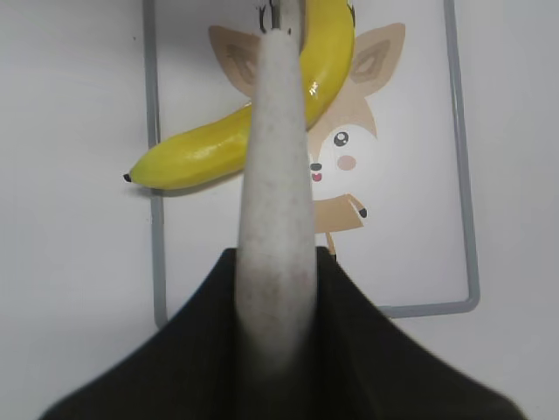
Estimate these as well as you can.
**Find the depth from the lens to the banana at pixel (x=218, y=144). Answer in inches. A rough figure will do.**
10 in

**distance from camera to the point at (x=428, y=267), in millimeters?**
295 mm

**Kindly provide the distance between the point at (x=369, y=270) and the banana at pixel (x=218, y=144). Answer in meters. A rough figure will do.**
0.13 m

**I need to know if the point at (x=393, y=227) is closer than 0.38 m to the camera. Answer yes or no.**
yes

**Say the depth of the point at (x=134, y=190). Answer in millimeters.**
290 mm

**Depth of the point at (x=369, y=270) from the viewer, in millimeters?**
293 mm

